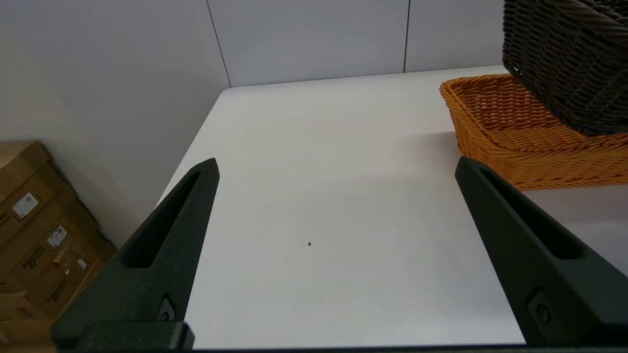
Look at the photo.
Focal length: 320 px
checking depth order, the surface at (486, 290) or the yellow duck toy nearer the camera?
No yellow duck toy visible.
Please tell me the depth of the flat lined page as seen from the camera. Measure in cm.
Not in frame.
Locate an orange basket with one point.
(510, 127)
